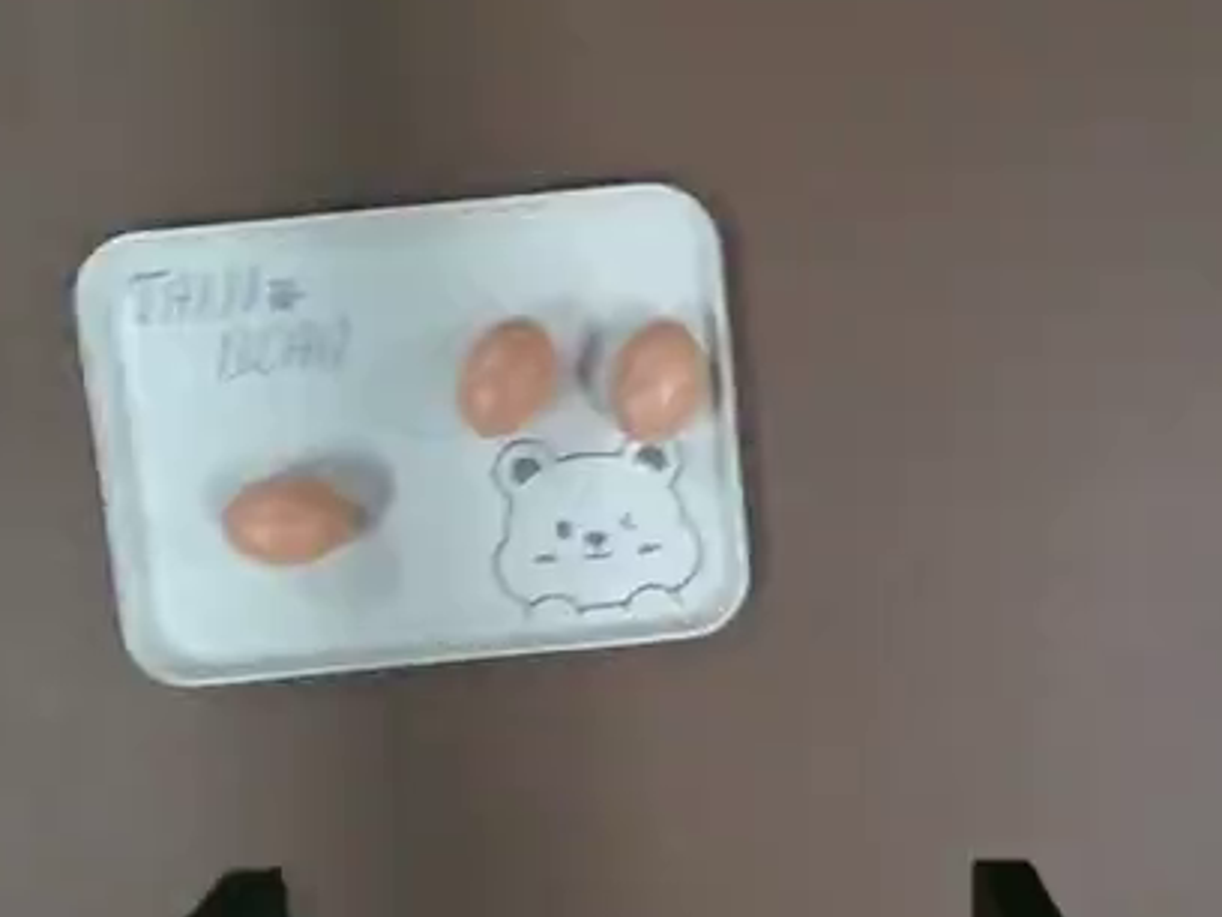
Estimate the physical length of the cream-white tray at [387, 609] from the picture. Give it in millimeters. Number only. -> 316
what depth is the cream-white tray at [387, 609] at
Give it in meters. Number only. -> 0.576
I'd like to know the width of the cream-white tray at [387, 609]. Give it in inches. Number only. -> 8.8
